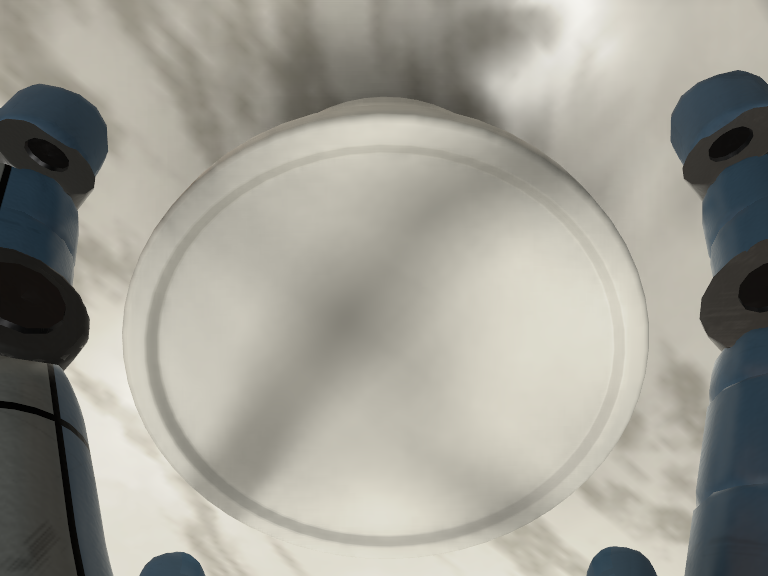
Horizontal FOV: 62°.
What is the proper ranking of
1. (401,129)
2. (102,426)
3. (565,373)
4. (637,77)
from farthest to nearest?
(102,426) > (637,77) > (565,373) > (401,129)

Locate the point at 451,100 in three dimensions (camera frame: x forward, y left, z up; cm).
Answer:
(17.9, -1.9, 5.3)

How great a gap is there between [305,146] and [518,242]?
43 millimetres

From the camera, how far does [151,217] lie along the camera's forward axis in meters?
0.195

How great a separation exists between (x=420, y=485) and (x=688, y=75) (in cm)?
13.3

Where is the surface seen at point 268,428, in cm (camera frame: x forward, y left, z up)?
(14.0, 2.5, -3.1)

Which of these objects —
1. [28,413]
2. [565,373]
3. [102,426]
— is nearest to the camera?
[28,413]

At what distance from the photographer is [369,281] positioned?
0.404 ft

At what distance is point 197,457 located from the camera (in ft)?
0.468

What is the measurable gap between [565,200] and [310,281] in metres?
0.050

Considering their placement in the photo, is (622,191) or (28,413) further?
(622,191)

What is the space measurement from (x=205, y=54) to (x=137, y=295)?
0.083 metres

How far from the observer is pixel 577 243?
4.70 inches

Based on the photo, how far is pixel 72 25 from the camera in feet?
0.559

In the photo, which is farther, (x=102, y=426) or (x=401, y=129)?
(x=102, y=426)

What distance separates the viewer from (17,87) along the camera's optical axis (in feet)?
0.583

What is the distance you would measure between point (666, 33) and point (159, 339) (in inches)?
5.96

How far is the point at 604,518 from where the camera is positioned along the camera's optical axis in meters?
0.252

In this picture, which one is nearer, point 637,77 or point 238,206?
point 238,206

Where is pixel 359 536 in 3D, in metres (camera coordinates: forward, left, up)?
(0.154, 0.006, -0.060)

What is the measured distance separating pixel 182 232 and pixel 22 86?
100 mm

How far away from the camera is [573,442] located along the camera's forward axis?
0.141 meters

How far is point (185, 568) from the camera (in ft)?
0.469
